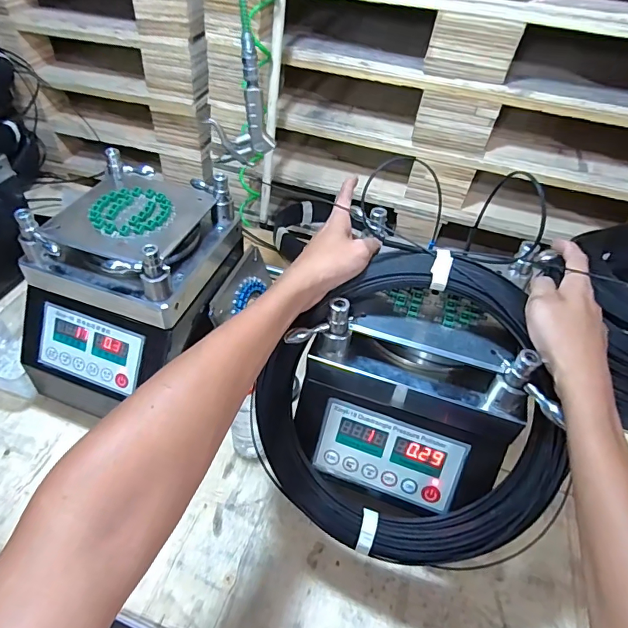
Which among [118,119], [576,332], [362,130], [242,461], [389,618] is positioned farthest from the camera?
[118,119]

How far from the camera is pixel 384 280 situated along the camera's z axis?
0.453 m

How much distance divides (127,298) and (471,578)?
536 millimetres

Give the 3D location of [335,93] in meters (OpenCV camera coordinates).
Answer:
(0.049, -0.536, 1.096)

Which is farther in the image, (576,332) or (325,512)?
(325,512)

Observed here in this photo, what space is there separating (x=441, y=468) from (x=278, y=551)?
23.3 cm

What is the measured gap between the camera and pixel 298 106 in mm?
954

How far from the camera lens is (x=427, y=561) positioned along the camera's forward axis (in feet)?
1.475

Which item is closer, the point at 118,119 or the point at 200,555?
the point at 200,555

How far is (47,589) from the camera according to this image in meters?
0.193

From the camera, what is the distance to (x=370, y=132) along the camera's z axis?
95.0 centimetres

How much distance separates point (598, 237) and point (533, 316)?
1.647 ft

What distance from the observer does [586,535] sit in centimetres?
31.1

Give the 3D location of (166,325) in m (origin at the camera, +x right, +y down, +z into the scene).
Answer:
(-0.179, 0.013, 0.528)

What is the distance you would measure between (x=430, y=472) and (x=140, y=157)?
1.084 metres

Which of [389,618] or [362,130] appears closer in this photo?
[389,618]

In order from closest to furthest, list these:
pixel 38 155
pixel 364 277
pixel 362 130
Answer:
pixel 364 277
pixel 362 130
pixel 38 155

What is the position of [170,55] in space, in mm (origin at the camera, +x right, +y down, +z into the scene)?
(-311, -559, 945)

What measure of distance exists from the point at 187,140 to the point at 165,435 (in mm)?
981

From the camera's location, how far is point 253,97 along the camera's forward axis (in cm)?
62.9

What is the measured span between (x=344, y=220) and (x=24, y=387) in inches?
22.37

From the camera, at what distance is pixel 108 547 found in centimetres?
22.1

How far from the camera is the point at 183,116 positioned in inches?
41.04
